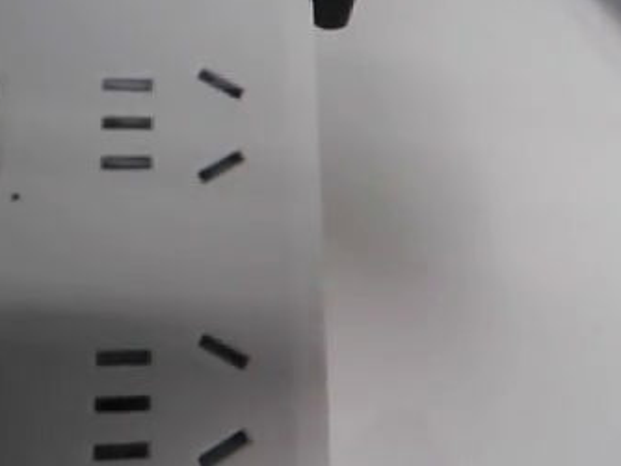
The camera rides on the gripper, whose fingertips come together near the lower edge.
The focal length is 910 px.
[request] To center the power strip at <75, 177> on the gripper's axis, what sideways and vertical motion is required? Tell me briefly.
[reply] Roughly 37 mm left and 27 mm up.
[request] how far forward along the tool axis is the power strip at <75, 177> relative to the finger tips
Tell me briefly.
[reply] Approx. 32 mm.
